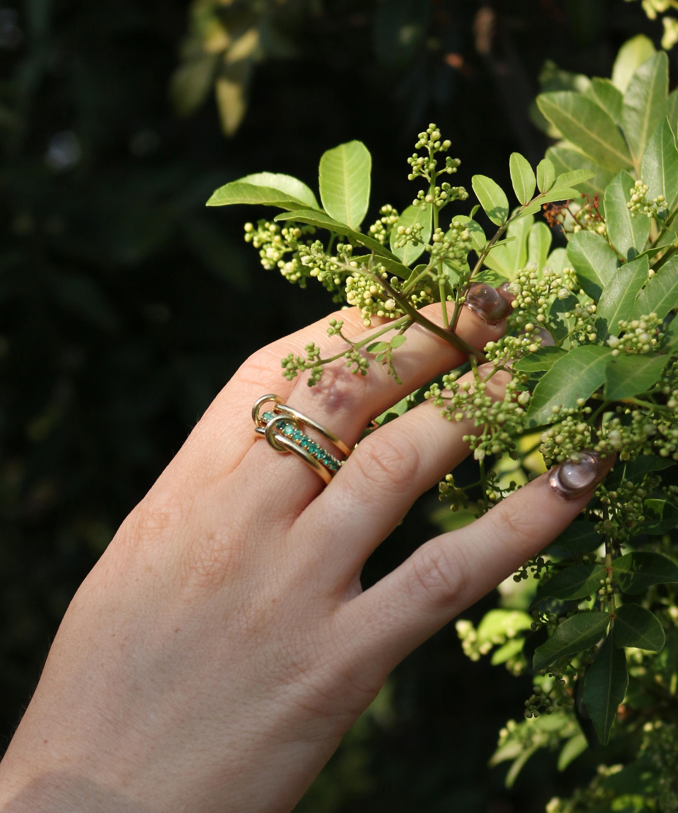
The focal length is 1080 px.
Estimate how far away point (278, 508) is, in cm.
21.6
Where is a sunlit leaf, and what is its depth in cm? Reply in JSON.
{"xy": [645, 102], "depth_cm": 23.7}
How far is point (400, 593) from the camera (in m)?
0.21
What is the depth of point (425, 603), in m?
0.21
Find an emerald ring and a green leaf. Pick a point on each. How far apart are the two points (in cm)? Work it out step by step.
Emerald ring: at (294, 436), depth ~ 21.4 cm
Green leaf: at (350, 235), depth ~ 19.6 cm
Offset in the image plane ~ 3.9 cm
Depth offset = 21.4 - 19.6 = 1.8 cm
Distance = sqrt(offset in the image plane**2 + depth offset**2) = sqrt(3.9**2 + 1.8**2) = 4.3 cm
